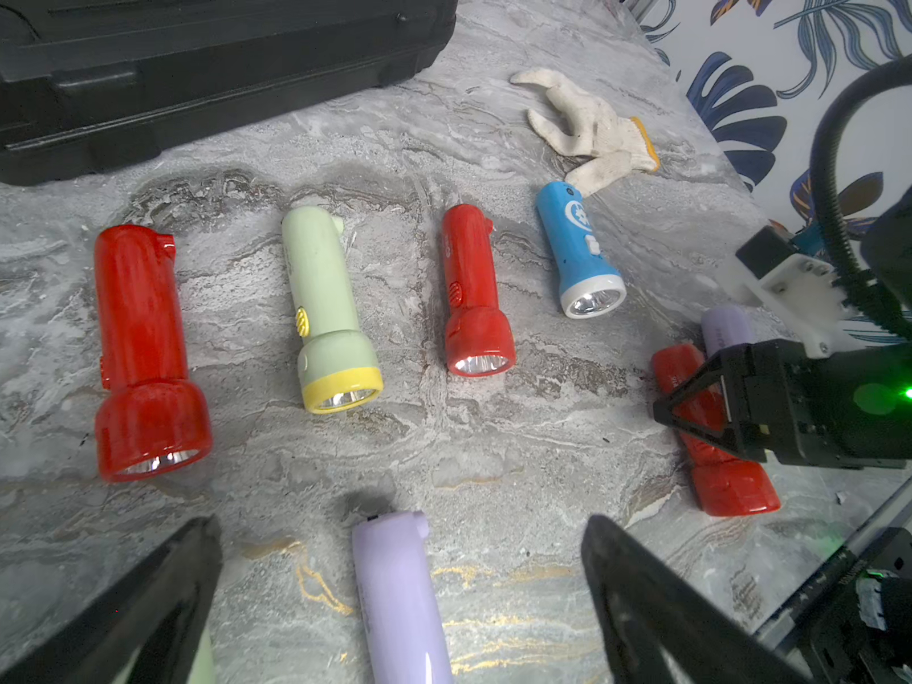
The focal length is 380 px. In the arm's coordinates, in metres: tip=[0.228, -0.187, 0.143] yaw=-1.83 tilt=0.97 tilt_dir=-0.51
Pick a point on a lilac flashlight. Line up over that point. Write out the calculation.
Lilac flashlight: at (407, 649)
Going straight down, the gripper lands at: (319, 530)
Offset right in the picture ≈ 0.041 m
Offset up in the picture ≈ -0.047 m
Picture right, in the arm's axes = (cos(yaw), sin(yaw)) = (cos(-1.83), sin(-1.83)) = (-0.256, -0.967)
Picture up, in the arm's axes = (-sin(yaw), cos(yaw)) = (0.967, -0.256)
Move = offset right × picture right + offset up × picture up = 0.041 × (-0.256, -0.967) + (-0.047) × (0.967, -0.256) = (-0.056, -0.028) m
Goal = tip + move = (0.228, -0.187) + (-0.056, -0.028) = (0.172, -0.215) m
Distance to move = √((-0.056)² + (-0.028)²) = 0.063 m
Already lined up (within 0.02 m)? 0.063 ≥ 0.02, so no
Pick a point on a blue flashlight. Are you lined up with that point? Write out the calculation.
Blue flashlight: at (590, 290)
Going straight down, the gripper lands at: (319, 530)
Offset right in the picture ≈ 0.184 m
Offset up in the picture ≈ 0.152 m
Picture right, in the arm's axes = (cos(yaw), sin(yaw)) = (cos(-1.83), sin(-1.83)) = (-0.256, -0.967)
Picture up, in the arm's axes = (-sin(yaw), cos(yaw)) = (0.967, -0.256)
Move = offset right × picture right + offset up × picture up = 0.184 × (-0.256, -0.967) + 0.152 × (0.967, -0.256) = (0.100, -0.217) m
Goal = tip + move = (0.228, -0.187) + (0.100, -0.217) = (0.328, -0.404) m
Distance to move = √(0.100² + (-0.217)²) = 0.239 m
Lined up (within 0.02 m)? 0.239 ≥ 0.02, so no
